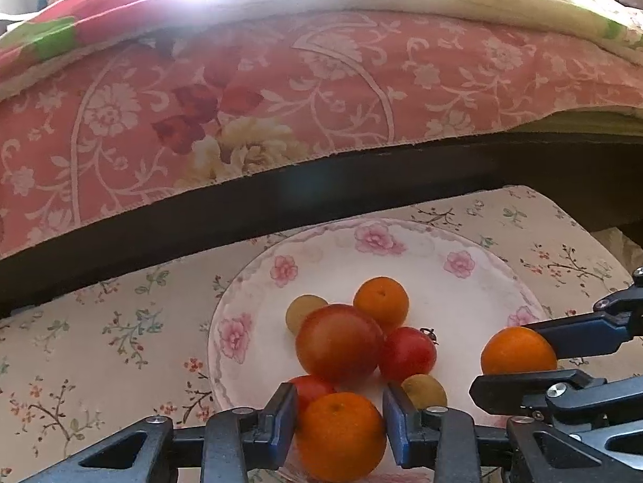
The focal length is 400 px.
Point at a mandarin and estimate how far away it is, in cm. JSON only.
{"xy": [340, 437], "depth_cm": 13.6}
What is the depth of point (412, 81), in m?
0.281
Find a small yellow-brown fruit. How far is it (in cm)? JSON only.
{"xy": [425, 392], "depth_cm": 17.0}
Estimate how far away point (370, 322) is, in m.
0.193
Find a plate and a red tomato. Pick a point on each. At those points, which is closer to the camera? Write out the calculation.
Plate: pixel (464, 294), depth ≈ 24.4 cm
Red tomato: pixel (407, 354), depth ≈ 19.5 cm
Comparison: 19.5 < 24.4
Closer: red tomato
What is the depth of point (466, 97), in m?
0.294
